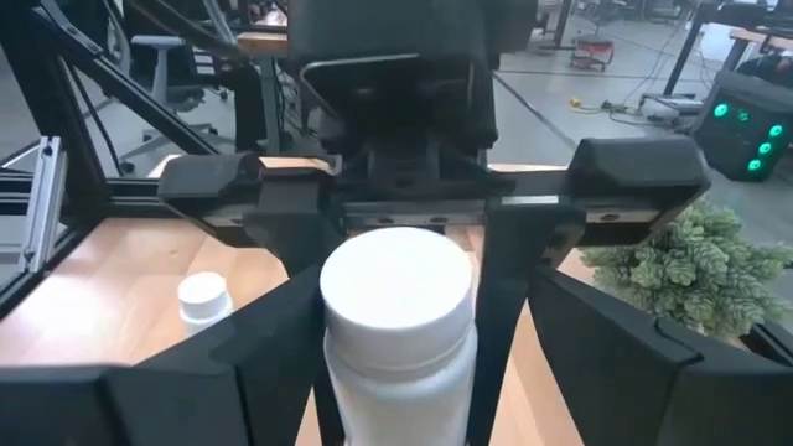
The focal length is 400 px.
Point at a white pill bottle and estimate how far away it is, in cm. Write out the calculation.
Position in the image: (398, 274)
Edges: (325, 342), (476, 333)
Span in the image = √((476 − 325)² + (342 − 333)²) = 151 px
Actual span ≈ 3.7 cm
Depth = focal length × actual span ÷ span in the image = 400 × 3.7 ÷ 151 = 9.8 cm
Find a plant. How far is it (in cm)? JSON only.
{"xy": [692, 276], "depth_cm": 30.3}
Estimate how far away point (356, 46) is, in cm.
9.4
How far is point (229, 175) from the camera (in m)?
0.139
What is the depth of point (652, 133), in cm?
335.8
